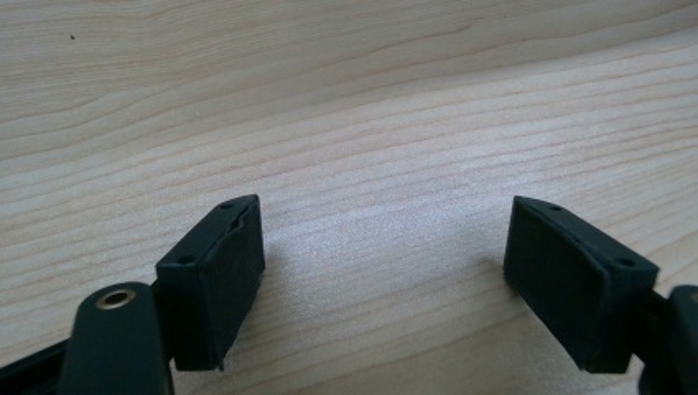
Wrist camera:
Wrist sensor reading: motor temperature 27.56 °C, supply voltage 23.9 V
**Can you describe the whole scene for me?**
Two black gripper fingers reach in from the lower left and lower right, over a pale surface with a wood grain pattern. Nothing is held between them, and the surface is empty apart from a tiny dark speck near the upper left. Soft light reflects off the middle of the surface.

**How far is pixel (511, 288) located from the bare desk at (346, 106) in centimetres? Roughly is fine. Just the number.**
9

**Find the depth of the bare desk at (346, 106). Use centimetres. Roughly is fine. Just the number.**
14

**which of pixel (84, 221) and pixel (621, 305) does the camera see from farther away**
pixel (84, 221)

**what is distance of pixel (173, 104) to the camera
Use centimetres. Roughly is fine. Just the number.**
14

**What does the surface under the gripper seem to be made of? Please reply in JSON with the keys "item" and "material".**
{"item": "surface", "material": "wood or wood-effect laminate"}

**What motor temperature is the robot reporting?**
27.56 °C

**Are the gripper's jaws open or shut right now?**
Open

